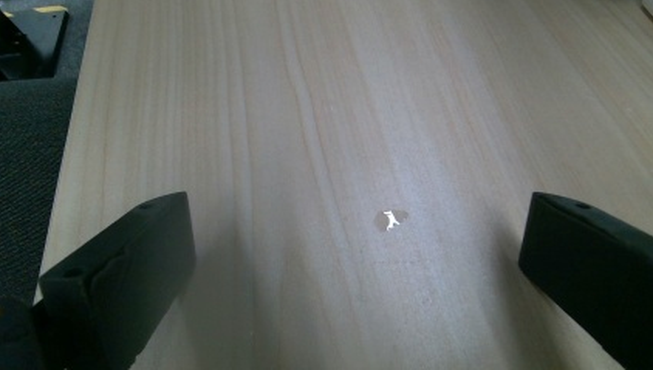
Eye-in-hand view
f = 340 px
Find out if the surface at (265, 271) is farther than 20 cm from the camera
(1) Yes (2) No
=> 2
Between the surface at (571, 27) and the surface at (482, 223), which is at greater depth?
(1) the surface at (482, 223) (2) the surface at (571, 27)
=> 2
Ranking the surface at (350, 42) and the surface at (273, 178) by distance from the camera, which comes out farther?
(1) the surface at (273, 178) (2) the surface at (350, 42)
=> 2
Can you tell me whether the surface at (200, 104) or the surface at (222, 268) is closer to the camera?
(1) the surface at (222, 268) (2) the surface at (200, 104)
=> 1
